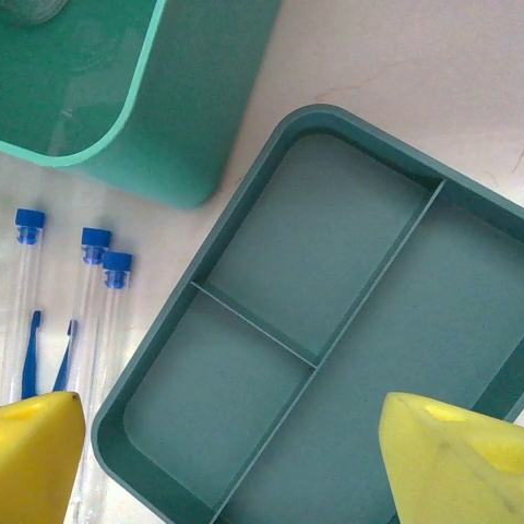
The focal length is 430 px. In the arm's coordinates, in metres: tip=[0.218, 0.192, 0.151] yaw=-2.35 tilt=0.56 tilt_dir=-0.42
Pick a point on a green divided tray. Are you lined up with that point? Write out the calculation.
Green divided tray: pixel (358, 273)
Where the gripper would land: (285, 341)
Error right in the image ~ 0.036 m
Error up in the image ~ 0.034 m
Image right, in the arm's axes = (cos(yaw), sin(yaw)) = (cos(-2.35), sin(-2.35)) = (-0.703, -0.711)
Image up, in the arm's axes = (-sin(yaw), cos(yaw)) = (0.711, -0.703)
Move = error right * image right + error up * image up = 0.036 * (-0.703, -0.711) + 0.034 * (0.711, -0.703) = (-0.001, -0.049) m
Goal = tip + move = (0.218, 0.192) + (-0.001, -0.049) = (0.217, 0.143) m
Distance to move = sqrt((-0.001)**2 + (-0.049)**2) = 0.049 m
Lined up (within 0.02 m)? 0.049 >= 0.02, so no
